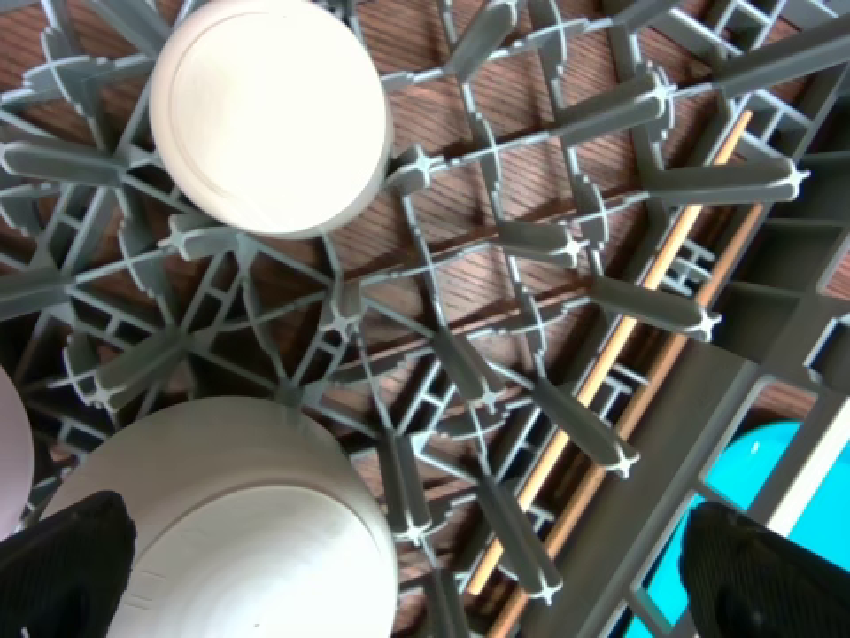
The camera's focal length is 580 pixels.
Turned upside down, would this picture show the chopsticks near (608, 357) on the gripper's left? yes
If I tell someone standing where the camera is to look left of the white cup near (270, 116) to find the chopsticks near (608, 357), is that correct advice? no
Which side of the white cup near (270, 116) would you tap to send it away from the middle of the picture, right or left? right
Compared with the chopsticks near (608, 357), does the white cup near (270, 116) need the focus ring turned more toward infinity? no
